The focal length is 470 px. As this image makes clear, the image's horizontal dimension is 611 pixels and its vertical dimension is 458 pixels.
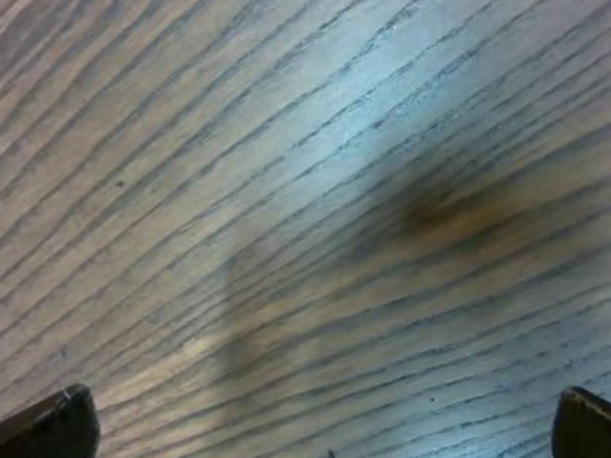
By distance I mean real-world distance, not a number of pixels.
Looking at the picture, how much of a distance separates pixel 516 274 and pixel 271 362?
0.257 feet

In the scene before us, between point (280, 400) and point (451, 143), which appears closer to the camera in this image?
point (451, 143)

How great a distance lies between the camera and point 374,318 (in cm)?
14.0

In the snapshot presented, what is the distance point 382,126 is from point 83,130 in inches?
3.78

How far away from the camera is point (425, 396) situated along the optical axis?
0.458 ft

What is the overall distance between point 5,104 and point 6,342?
0.09m

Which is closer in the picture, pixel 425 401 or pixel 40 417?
pixel 40 417

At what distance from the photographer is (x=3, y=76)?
6.31 inches

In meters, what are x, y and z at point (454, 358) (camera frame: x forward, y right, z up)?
(0.136, 0.044, -0.038)

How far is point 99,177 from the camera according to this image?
15.6cm

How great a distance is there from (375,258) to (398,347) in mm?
28

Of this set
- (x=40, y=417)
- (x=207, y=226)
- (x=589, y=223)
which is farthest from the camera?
(x=207, y=226)

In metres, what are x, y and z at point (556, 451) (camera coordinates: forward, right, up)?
(0.092, 0.050, -0.045)

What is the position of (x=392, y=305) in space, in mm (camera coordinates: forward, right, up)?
(138, 26, -23)

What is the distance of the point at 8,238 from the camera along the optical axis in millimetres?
169

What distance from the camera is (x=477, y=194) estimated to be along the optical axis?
12.8cm

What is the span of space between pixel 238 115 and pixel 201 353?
0.08 m

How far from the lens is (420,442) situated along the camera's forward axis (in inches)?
5.58

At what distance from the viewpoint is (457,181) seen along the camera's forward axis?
129 mm

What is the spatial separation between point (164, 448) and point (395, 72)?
145 mm

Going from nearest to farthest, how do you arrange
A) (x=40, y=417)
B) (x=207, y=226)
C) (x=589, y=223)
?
(x=40, y=417) < (x=589, y=223) < (x=207, y=226)

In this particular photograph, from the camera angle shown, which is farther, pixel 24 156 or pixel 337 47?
pixel 24 156

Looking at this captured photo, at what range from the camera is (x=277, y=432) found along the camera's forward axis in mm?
153
